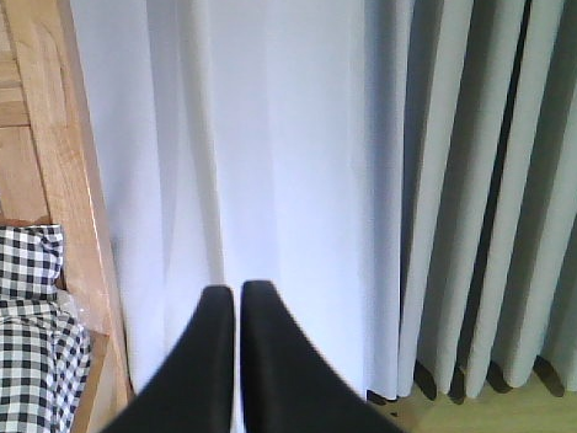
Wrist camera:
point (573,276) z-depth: 127.1 centimetres.
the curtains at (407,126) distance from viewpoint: 104.0 centimetres.
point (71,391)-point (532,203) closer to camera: Point (71,391).
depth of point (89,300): 90.4 centimetres.
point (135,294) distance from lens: 106.2 centimetres.
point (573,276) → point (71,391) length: 96.5 centimetres.
